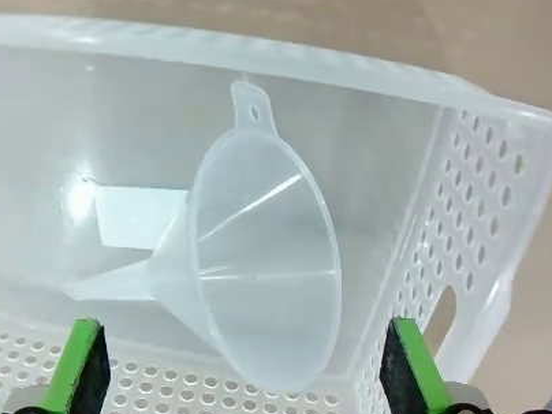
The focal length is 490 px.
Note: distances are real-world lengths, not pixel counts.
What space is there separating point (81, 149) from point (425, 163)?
15.9 centimetres

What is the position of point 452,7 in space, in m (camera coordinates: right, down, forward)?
(0.074, -0.081, 0.184)

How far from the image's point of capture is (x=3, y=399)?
0.758 feet

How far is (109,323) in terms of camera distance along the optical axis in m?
0.27

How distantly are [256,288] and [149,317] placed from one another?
0.07m

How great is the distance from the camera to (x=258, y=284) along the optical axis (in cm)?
24.9

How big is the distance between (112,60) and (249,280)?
0.12 metres

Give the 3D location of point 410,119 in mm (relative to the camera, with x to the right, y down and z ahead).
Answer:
(59, -38, 209)

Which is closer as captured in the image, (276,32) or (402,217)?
(276,32)

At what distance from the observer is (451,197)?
0.20 meters

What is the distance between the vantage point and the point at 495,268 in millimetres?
161

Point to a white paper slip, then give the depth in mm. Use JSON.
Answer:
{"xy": [138, 217], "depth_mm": 236}

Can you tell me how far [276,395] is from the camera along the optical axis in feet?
0.91

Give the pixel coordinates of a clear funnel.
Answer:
[261, 261]

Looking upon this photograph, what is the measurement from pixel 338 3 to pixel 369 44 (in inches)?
0.84

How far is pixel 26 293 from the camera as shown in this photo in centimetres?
26.6

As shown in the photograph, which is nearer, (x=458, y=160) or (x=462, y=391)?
(x=462, y=391)

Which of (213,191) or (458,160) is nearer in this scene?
(458,160)

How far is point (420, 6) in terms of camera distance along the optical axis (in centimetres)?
18.5
